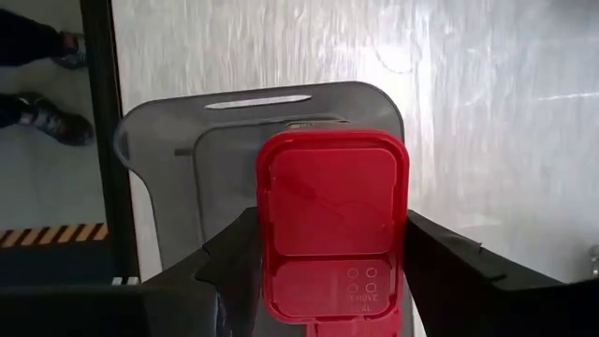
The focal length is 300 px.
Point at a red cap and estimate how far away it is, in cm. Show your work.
Pixel: (333, 171)
Edges: (262, 226), (404, 226)
Size in the image = 404 - 262 = 142 px
Real size ≈ 4.4 cm
Distance = focal length * real size / size in the image = 300 * 4.4 / 142 = 9.3 cm
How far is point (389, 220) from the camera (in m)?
0.09
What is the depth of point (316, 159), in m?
0.09
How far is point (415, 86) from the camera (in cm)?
22.3
